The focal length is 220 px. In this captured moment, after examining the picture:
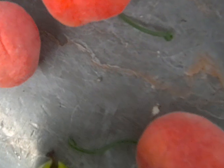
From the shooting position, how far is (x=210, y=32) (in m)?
0.12

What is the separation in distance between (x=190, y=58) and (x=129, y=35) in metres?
0.03

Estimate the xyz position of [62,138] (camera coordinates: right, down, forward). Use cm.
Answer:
(-2.7, 2.7, 11.9)

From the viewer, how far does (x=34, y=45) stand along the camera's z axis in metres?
0.09

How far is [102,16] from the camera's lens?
0.09 m

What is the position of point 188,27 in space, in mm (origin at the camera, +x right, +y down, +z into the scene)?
(34, -26, 117)

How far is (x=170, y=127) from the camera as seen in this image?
0.10m

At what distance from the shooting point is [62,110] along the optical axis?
0.12 m

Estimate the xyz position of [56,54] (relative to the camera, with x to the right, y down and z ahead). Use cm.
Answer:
(-2.9, -1.4, 11.3)

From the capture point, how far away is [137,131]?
0.12 metres

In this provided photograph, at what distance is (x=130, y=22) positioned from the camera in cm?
10.9

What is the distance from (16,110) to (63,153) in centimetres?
3.3

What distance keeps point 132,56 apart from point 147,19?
0.02 metres

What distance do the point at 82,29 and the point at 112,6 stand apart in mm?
34

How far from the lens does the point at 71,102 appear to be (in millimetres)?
117

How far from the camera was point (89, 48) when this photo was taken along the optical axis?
11.4 centimetres

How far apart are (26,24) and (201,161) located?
0.08 metres

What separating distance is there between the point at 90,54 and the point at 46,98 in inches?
1.26
